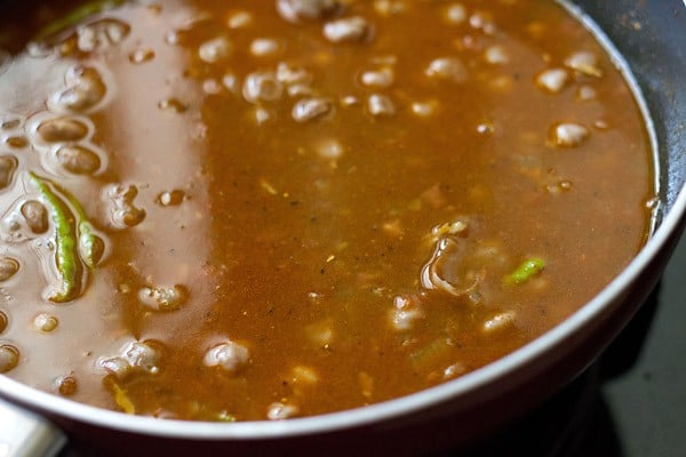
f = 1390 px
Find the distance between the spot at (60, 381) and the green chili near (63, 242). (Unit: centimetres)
The real-world distance between the spot at (60, 381) and the green chili near (63, 242) is approximately 5.5 cm.
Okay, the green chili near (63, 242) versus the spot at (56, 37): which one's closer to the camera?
Comparing how far the green chili near (63, 242) and the spot at (56, 37) are from the camera, the nearer is the green chili near (63, 242).
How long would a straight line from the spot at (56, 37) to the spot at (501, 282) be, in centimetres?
As the crow flies, the spot at (56, 37) to the spot at (501, 282) is 22.0 cm.
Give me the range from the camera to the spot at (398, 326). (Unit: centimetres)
The scene depth at the spot at (398, 326) is 46.1 cm.
